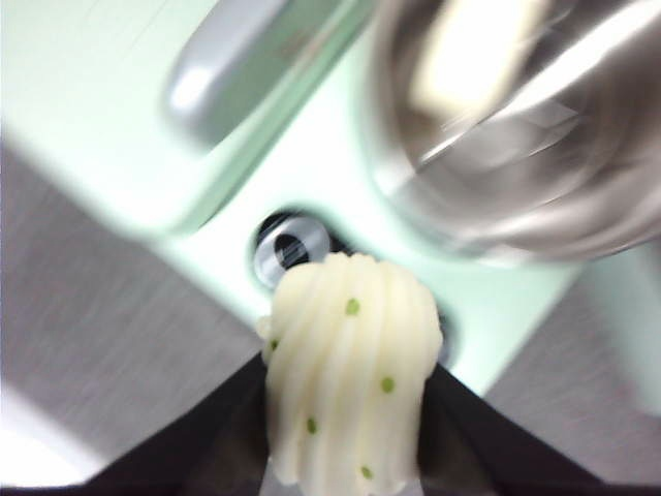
Q1. From where the camera stands, is pixel (370,365) or pixel (226,48) closer?
A1. pixel (370,365)

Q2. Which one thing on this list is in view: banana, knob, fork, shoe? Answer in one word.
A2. Knob

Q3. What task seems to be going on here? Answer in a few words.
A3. Picking up and moving a bun

Q4. Distance of pixel (273,164) from the lens? Measure in meters.
A4. 0.261

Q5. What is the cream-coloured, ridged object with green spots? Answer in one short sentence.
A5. It looks like a bun, possibly a toy one.

Q6. how far is the ridged bun seen at (347,376) from pixel (466,120) in real life
Measure in meters.
A6. 0.159

